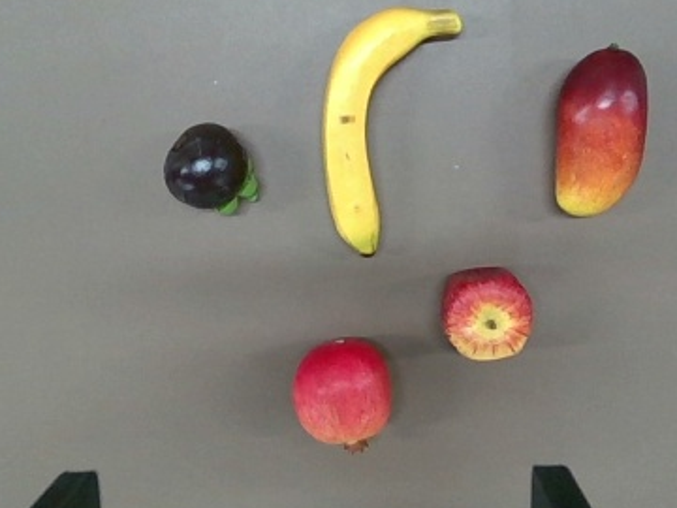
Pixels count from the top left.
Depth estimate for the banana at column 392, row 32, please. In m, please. 0.516 m
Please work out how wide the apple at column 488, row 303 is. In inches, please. 2.5 in
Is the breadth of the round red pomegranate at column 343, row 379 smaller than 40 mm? no
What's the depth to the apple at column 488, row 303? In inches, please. 20.6 in
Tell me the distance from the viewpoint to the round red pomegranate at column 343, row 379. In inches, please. 21.1 in
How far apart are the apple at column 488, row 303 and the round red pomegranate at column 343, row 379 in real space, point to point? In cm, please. 11.9 cm
